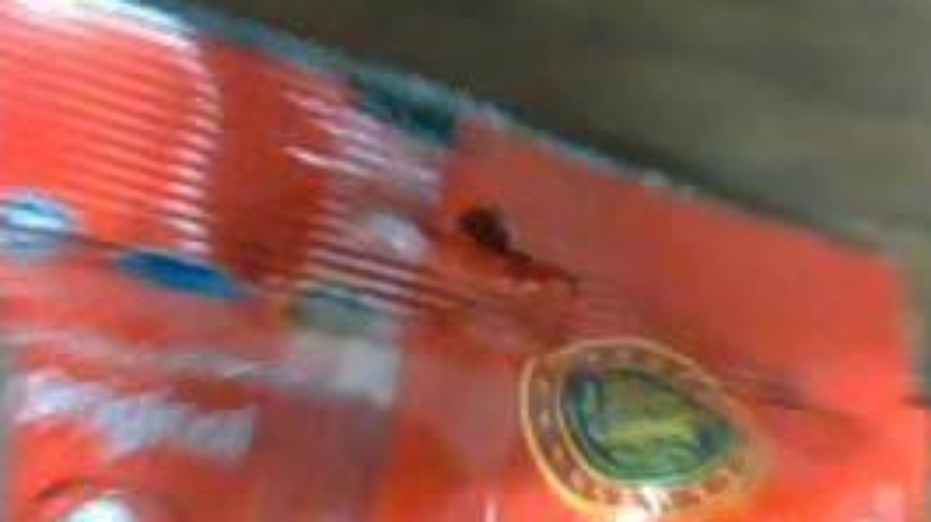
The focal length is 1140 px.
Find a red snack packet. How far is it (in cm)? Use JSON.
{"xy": [467, 432], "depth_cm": 12.7}
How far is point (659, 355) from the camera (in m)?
0.138
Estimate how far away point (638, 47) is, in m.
0.149
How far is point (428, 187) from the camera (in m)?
0.133
